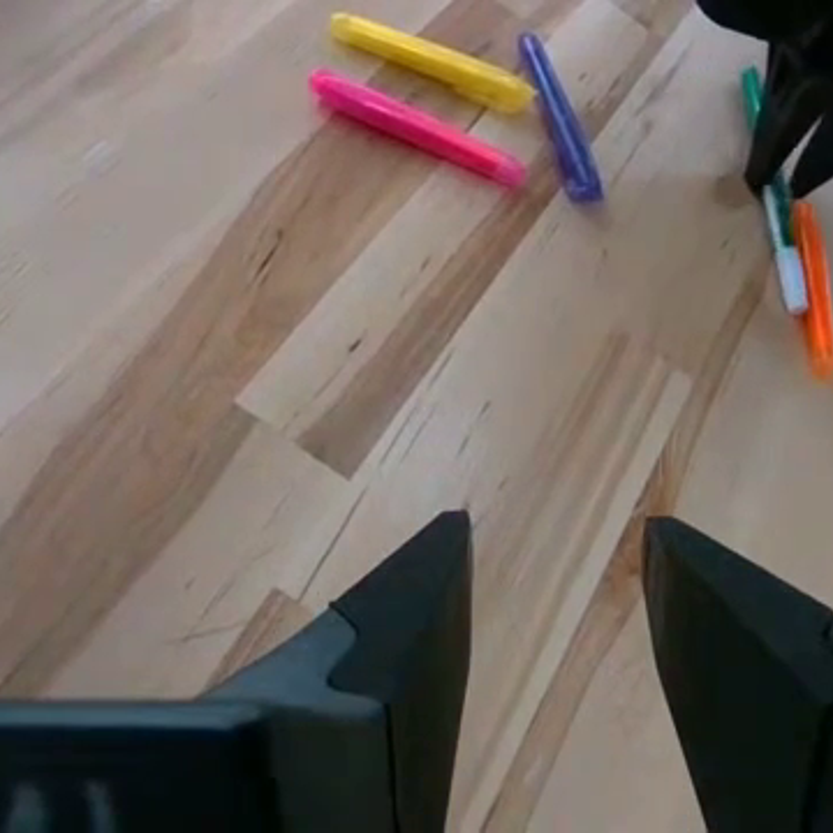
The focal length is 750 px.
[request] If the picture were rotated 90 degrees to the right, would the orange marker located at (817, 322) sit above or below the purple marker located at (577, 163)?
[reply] Below
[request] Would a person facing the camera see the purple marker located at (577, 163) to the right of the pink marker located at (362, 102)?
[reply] No
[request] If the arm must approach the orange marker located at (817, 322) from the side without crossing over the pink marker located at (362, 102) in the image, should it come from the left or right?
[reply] Right
